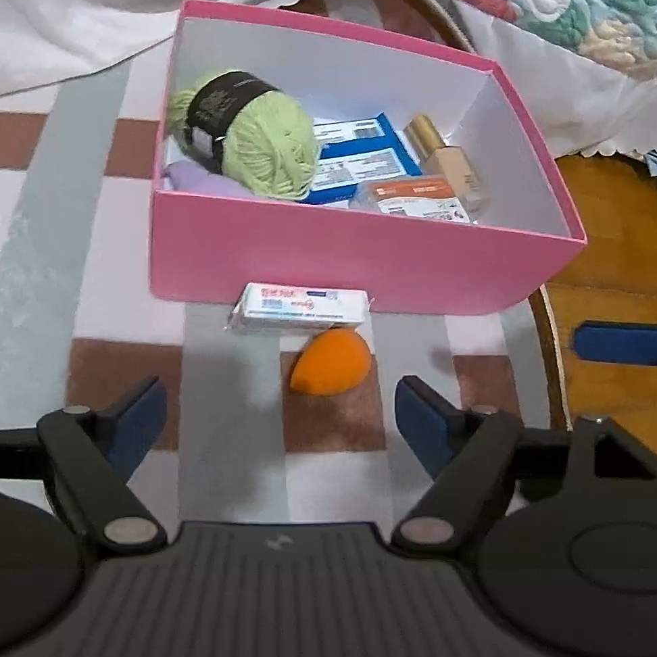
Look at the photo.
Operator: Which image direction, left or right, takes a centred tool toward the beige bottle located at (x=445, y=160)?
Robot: Right
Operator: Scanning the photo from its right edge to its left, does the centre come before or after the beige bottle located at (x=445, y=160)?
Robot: After
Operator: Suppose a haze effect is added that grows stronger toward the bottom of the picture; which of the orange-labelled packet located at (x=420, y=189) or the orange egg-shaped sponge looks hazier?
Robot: The orange egg-shaped sponge
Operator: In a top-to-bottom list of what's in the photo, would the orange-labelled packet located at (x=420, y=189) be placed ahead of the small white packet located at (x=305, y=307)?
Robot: Yes
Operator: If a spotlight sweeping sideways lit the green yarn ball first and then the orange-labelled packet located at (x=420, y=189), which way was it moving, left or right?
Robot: Right
